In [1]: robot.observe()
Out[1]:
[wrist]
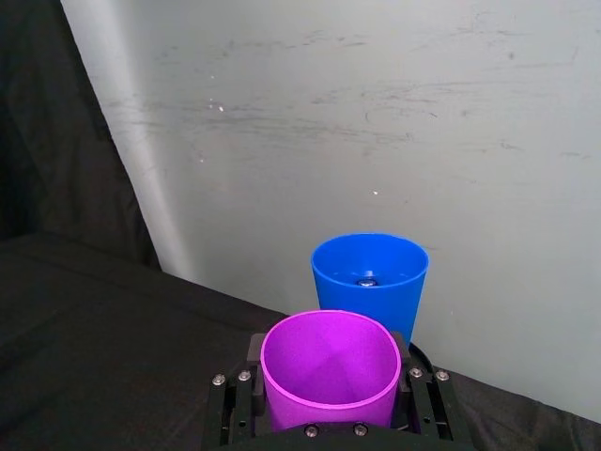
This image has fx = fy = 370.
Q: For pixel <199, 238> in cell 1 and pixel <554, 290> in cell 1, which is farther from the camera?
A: pixel <199, 238> in cell 1
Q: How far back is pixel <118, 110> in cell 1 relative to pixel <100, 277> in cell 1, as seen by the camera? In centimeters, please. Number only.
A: 33.1
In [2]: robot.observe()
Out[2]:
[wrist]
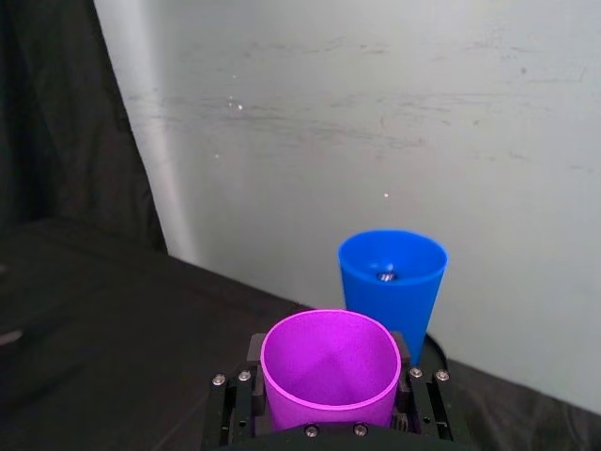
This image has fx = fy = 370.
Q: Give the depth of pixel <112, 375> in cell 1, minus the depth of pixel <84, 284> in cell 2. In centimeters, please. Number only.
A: -13.9
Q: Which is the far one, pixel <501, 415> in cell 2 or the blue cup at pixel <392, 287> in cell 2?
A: pixel <501, 415> in cell 2
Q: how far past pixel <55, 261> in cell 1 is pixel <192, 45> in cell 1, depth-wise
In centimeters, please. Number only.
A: 9.1
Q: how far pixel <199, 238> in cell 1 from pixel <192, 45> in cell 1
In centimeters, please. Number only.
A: 44.9
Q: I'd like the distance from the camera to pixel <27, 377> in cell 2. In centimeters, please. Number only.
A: 36.9
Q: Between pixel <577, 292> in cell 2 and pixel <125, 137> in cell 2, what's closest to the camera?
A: pixel <577, 292> in cell 2
